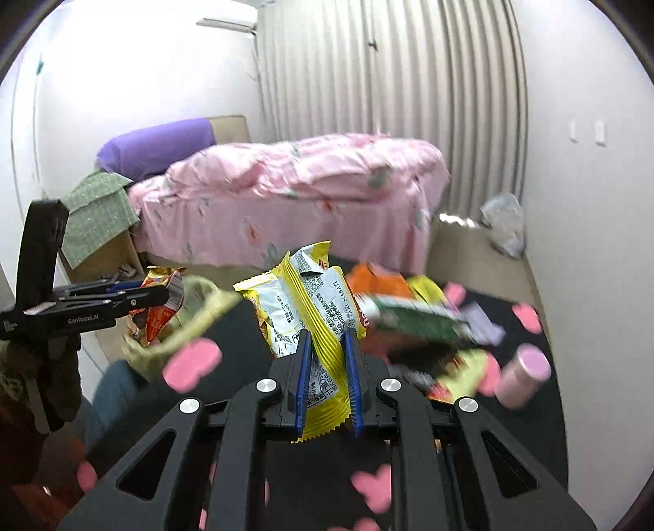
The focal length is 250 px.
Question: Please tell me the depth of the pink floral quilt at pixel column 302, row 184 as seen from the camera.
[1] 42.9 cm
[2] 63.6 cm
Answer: 2

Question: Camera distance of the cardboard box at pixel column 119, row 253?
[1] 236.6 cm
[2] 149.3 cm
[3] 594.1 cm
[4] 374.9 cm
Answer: 2

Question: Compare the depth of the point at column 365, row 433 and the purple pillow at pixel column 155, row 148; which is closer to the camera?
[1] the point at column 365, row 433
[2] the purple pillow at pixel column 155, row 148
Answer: 1

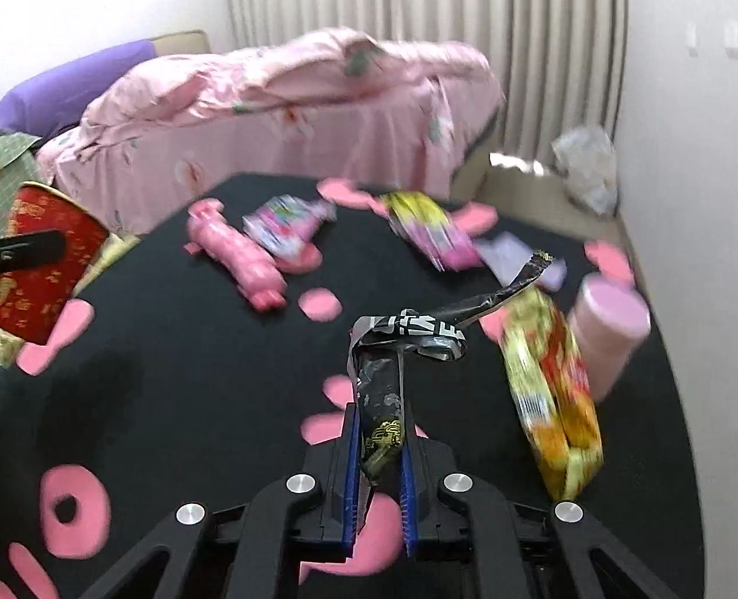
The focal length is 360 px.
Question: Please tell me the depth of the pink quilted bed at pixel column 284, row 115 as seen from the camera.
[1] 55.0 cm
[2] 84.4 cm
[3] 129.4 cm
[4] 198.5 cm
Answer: 1

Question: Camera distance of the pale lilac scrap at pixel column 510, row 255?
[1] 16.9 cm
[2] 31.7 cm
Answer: 2

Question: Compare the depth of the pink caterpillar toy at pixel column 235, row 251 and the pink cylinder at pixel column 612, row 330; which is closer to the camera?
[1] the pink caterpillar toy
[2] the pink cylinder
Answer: 2

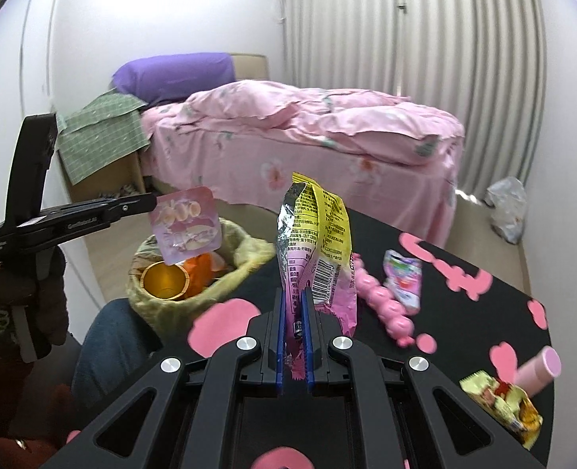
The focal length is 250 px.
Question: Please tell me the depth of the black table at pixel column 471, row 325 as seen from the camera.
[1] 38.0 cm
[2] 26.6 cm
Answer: 2

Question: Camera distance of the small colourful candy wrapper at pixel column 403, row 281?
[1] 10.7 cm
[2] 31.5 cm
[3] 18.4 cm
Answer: 2

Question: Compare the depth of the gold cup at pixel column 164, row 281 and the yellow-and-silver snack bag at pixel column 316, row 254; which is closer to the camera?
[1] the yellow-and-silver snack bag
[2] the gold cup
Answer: 1

